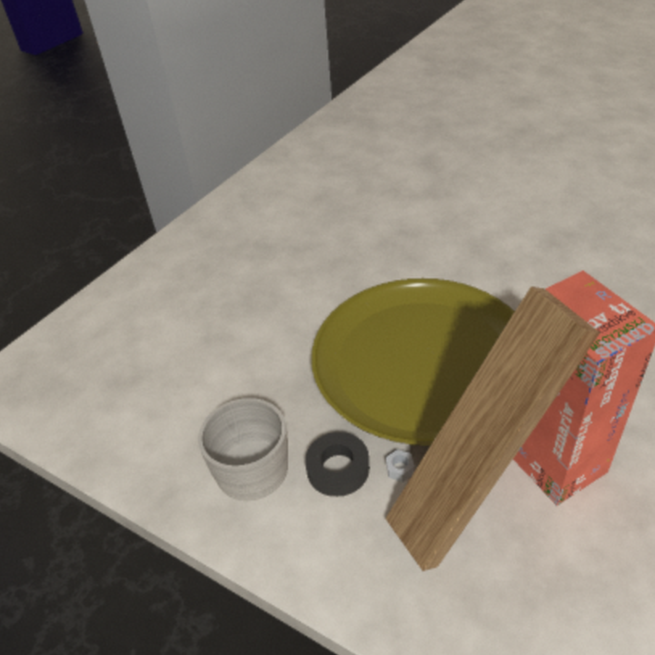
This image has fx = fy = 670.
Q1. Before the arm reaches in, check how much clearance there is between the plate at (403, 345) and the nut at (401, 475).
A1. 0.7 cm

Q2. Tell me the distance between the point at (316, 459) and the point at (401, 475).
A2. 8.4 cm

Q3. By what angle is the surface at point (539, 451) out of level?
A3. 90 degrees

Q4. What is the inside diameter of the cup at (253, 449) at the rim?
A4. 7.4 cm

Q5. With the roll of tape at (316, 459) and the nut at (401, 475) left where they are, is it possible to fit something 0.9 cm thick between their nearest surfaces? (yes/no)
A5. Yes

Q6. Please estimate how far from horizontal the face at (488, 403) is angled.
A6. 57 degrees

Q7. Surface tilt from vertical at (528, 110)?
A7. 90 degrees

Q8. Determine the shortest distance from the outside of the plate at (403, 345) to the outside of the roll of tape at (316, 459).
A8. 0.9 cm

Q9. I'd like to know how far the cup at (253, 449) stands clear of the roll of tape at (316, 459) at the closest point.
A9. 1.6 cm

